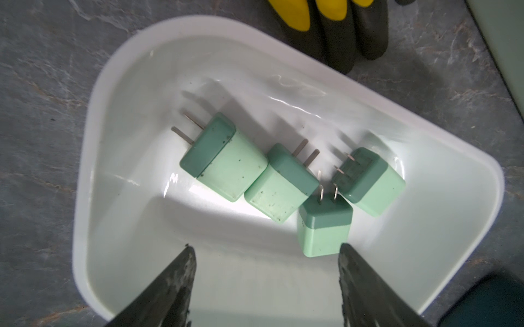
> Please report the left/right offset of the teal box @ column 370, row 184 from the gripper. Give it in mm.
right by 84 millimeters
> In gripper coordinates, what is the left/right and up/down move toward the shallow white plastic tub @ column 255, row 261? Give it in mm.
left by 7 millimeters and down by 72 millimeters
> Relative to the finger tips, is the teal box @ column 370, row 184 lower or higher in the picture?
higher
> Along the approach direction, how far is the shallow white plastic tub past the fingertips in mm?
53 millimeters
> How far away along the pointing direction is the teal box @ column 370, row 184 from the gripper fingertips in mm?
59 millimeters
